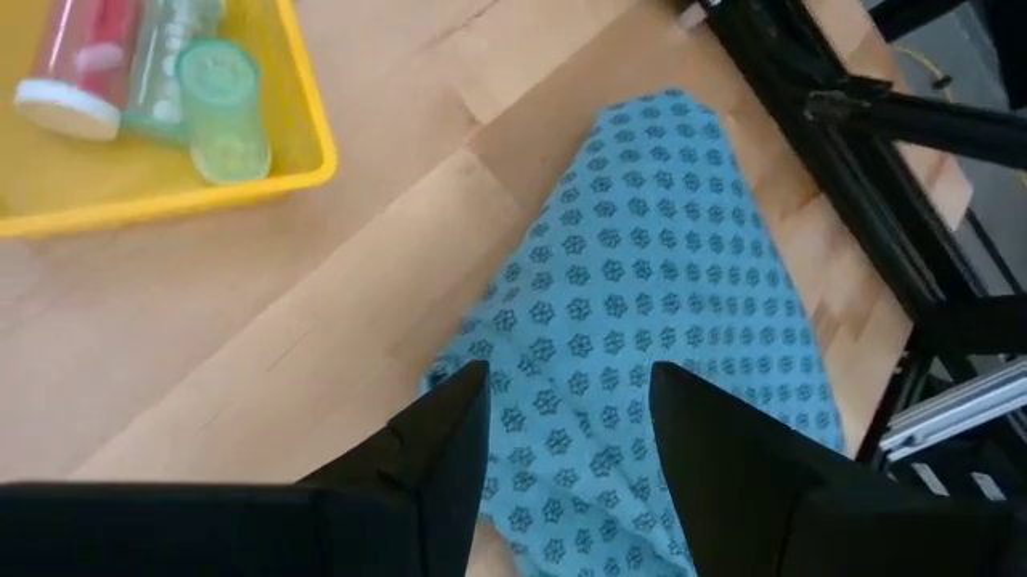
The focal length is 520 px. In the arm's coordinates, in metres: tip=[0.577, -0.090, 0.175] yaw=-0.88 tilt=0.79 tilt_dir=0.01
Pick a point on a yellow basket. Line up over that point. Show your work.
Yellow basket: at (76, 185)
Spot straight below the gripper: (361, 404)
Gap right in the picture ≈ -0.113 m
Gap up in the picture ≈ 0.079 m
Picture right, in the arm's axes = (cos(yaw), sin(yaw)) = (cos(-0.88), sin(-0.88)) = (0.637, -0.771)
Picture up, in the arm's axes = (-sin(yaw), cos(yaw)) = (0.771, 0.637)
Move = gap right × picture right + gap up × picture up = -0.113 × (0.637, -0.771) + 0.079 × (0.771, 0.637) = (-0.011, 0.137) m
Target = tip + move = (0.577, -0.090) + (-0.011, 0.137) = (0.566, 0.047) m
Length of the move = √((-0.011)² + 0.137²) = 0.137 m
Lined up before moving (within 0.02 m)? 0.137 ≥ 0.02, so no
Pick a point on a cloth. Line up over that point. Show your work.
Cloth: at (644, 281)
Spot straight below the gripper: (361, 404)
Gap right in the picture ≈ 0.107 m
Gap up in the picture ≈ 0.056 m
Picture right, in the arm's axes = (cos(yaw), sin(yaw)) = (cos(-0.88), sin(-0.88)) = (0.637, -0.771)
Picture up, in the arm's axes = (-sin(yaw), cos(yaw)) = (0.771, 0.637)
Move = gap right × picture right + gap up × picture up = 0.107 × (0.637, -0.771) + 0.056 × (0.771, 0.637) = (0.111, -0.047) m
Target = tip + move = (0.577, -0.090) + (0.111, -0.047) = (0.688, -0.137) m
Length of the move = √(0.111² + (-0.047)²) = 0.121 m
Lined up before moving (within 0.02 m)? 0.121 ≥ 0.02, so no
